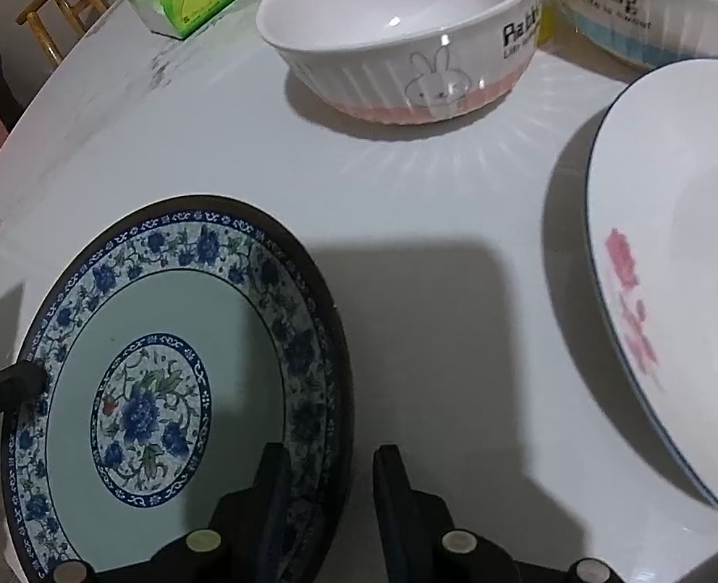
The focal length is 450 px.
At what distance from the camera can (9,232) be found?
0.307 meters

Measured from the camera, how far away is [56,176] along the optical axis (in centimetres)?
30.4

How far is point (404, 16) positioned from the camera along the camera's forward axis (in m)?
0.190

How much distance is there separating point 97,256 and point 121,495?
4.56 inches

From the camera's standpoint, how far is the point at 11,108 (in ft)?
6.008

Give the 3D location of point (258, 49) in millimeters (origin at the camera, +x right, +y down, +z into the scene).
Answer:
(-63, -163, 260)

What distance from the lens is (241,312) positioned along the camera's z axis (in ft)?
0.528

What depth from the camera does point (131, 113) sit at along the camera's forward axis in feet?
0.953

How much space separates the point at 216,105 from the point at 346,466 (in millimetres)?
224

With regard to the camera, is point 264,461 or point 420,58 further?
point 420,58

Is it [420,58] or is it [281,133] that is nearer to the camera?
[420,58]

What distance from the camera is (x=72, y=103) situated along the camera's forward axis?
374 mm

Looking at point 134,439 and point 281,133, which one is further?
point 281,133

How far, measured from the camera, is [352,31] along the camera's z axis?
0.189m

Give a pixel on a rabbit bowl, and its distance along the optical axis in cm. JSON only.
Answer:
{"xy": [402, 19], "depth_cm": 19.1}

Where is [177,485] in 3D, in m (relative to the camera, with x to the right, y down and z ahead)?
(-0.067, 0.071, 0.143)

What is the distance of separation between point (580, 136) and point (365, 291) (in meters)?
0.107

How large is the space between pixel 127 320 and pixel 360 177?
4.78 inches
